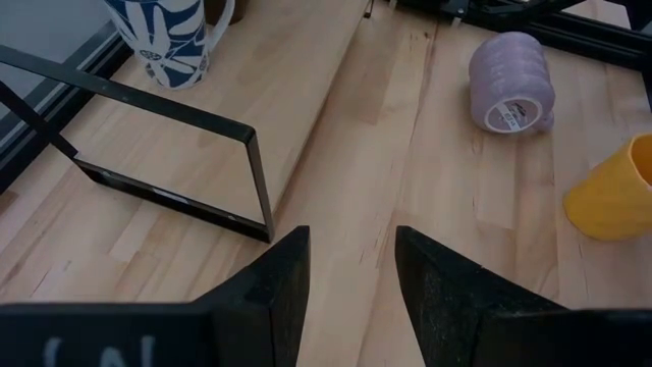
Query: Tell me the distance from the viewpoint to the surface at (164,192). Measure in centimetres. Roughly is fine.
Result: 30 centimetres
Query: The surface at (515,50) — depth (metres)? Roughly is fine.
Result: 0.39 metres
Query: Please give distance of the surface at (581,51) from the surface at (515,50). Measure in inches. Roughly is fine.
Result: 10 inches
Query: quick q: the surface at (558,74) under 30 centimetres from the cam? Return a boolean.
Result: false
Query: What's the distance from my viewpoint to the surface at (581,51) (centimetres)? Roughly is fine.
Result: 53 centimetres
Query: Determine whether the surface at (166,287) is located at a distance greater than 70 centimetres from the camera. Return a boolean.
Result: false
